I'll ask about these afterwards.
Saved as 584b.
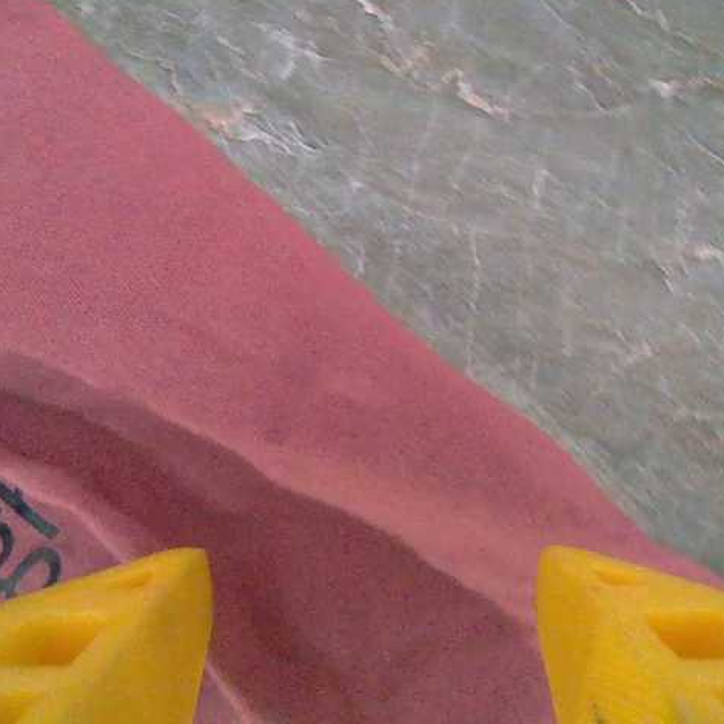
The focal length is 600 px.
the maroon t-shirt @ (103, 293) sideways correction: 5.4 cm left
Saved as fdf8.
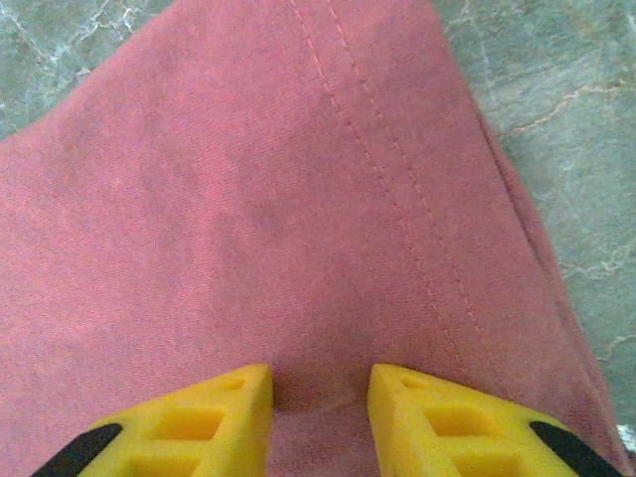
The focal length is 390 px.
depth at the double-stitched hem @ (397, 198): 8.4 cm
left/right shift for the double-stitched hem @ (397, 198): 1.6 cm right
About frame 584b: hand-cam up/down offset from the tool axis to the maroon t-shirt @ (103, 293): 3.0 cm up
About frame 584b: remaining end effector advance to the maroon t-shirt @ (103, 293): 4.4 cm
